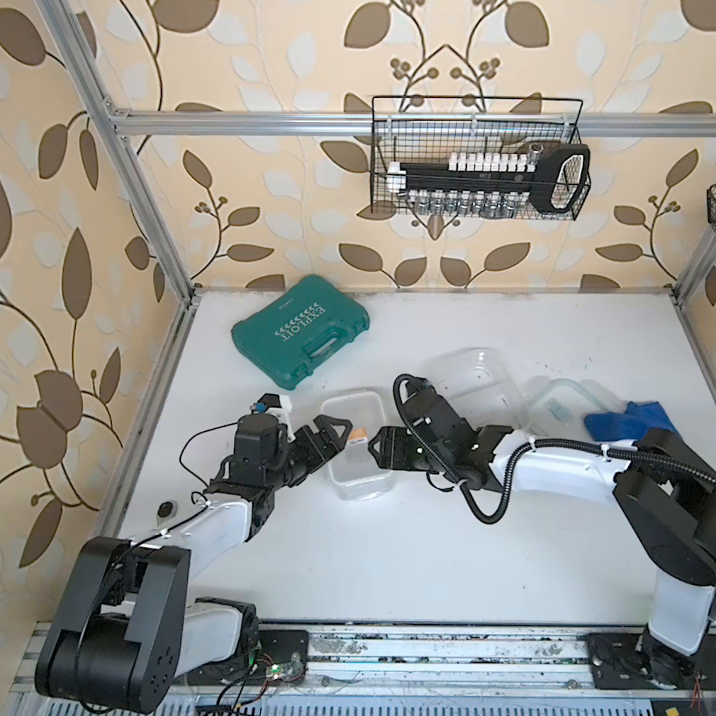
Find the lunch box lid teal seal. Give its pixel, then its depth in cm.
(562, 404), 102.7 cm
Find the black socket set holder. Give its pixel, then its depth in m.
(471, 182), 0.864 m
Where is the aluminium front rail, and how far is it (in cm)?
(340, 662), 76.3 cm
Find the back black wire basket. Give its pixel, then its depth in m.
(485, 158), 0.827 m
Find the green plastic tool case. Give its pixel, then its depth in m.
(290, 340), 1.076 m
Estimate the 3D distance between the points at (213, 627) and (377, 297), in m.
0.787
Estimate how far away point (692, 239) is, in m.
1.158
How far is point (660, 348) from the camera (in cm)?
112.7
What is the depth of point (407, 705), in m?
0.718
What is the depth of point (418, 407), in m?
0.703
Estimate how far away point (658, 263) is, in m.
1.211
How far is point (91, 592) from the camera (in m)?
0.440
